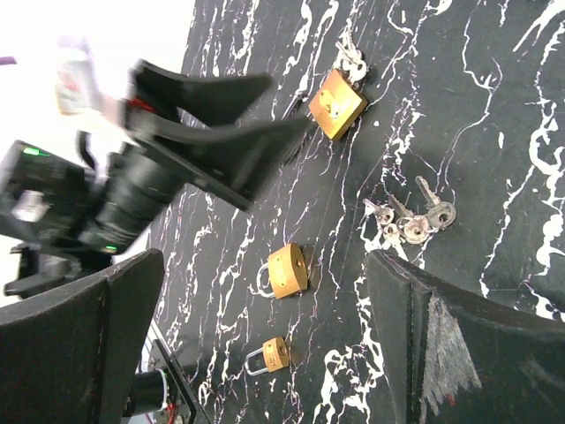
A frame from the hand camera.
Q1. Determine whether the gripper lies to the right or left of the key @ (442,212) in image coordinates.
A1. Left.

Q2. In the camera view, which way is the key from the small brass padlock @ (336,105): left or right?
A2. Right.

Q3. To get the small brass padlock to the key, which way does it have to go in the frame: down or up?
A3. Down.

